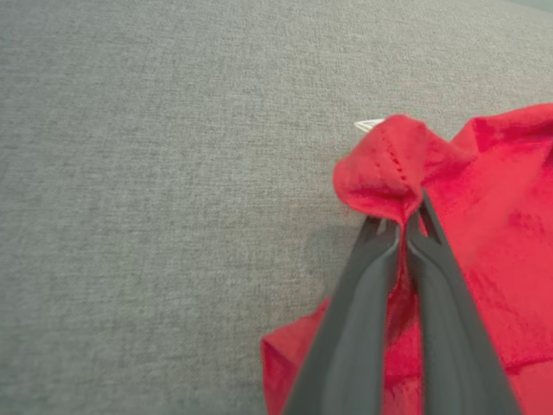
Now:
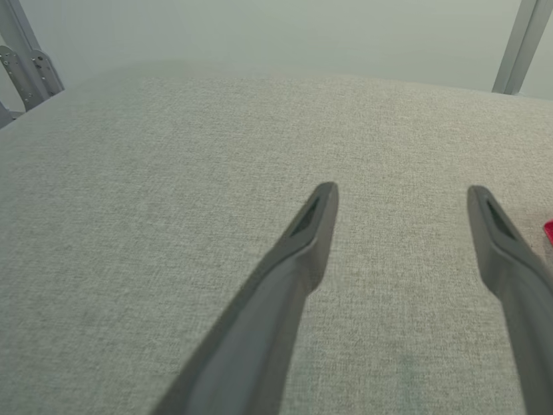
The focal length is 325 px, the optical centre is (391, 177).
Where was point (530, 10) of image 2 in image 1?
out of view
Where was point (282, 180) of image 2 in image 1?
[149, 183]
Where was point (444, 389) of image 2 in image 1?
out of view
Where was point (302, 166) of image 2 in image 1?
[186, 146]
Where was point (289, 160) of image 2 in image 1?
[160, 135]
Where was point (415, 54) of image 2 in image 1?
out of view
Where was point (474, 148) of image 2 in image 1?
[463, 95]
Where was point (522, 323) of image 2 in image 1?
on the gripper
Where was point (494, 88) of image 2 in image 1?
out of view
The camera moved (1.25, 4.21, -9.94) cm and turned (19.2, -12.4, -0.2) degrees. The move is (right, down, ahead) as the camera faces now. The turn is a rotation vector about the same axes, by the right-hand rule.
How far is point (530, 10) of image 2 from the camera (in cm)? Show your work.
In image 1: out of view, so can't triangulate
Estimated depth ≈ 62.2 cm
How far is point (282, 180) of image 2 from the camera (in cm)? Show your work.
In image 1: (149, 183)
Lens distortion: small
With the camera's turn undone = (149, 183) rotated by (-19.2, 12.4, 0.2) degrees = (234, 289)
Disparity in y = 289 − 180 = 109 px
Pixels from centre = 289 − 177 = 112 px
Depth = (focal length × move down − pixels from centre × move ahead) ÷ disparity = (325 × 4.21 − 112 × (-9.94)) ÷ 109 = (1368.25 − (-1113.28)) ÷ 109 = 2481.53 ÷ 109 = 22.8 cm
